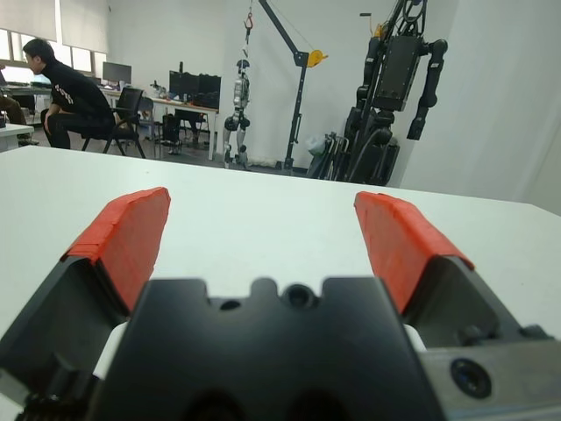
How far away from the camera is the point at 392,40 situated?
4.354 feet

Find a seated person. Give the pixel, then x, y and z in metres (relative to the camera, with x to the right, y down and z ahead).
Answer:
(72,95), at (-1.466, -0.958, 2.000)

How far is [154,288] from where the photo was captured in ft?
0.193

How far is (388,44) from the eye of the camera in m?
1.360

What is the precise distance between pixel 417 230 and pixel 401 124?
8.436 feet

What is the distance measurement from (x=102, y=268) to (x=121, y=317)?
2.1cm

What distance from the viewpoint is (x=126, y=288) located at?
90 mm

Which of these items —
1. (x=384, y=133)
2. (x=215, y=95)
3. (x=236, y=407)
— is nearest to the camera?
(x=236, y=407)

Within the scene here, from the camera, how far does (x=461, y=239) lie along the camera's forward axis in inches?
16.92

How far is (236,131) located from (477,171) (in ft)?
7.012

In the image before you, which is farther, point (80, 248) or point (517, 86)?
point (517, 86)

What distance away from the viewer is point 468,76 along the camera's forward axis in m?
1.843

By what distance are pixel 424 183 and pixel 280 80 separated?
183.9 centimetres

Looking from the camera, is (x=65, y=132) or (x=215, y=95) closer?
(x=65, y=132)

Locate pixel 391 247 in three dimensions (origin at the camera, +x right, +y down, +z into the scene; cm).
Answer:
(4.9, 1.0, 10.1)

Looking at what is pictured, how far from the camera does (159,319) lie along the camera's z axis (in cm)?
5.3

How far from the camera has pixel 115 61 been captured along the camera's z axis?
403.3 cm

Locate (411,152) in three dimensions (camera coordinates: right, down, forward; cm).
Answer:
(115.2, -53.2, 205.4)
